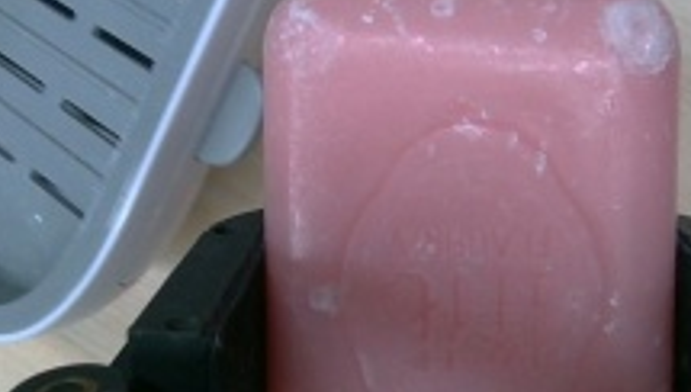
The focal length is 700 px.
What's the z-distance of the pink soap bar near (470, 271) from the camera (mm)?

77 mm

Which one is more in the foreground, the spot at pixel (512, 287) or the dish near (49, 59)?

the spot at pixel (512, 287)

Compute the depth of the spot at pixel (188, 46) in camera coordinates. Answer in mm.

119 mm

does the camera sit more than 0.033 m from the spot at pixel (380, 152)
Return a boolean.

true

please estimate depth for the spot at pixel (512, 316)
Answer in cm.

7.7 cm

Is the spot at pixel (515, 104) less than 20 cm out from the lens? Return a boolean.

true

